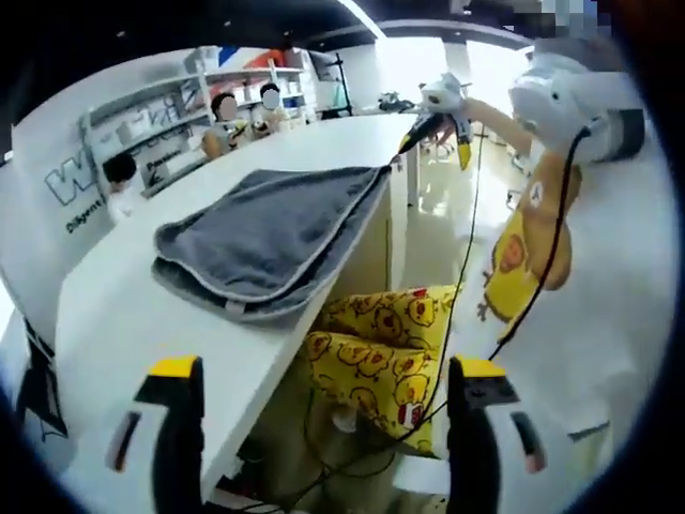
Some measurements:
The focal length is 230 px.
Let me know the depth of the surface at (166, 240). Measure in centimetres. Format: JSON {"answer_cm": 32.1}
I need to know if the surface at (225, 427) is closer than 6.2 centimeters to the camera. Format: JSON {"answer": false}
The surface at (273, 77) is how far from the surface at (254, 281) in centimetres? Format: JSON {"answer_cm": 471.4}
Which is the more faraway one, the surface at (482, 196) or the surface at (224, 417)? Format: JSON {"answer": "surface at (482, 196)"}
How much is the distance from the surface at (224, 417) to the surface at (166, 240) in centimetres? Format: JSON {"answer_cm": 33.2}
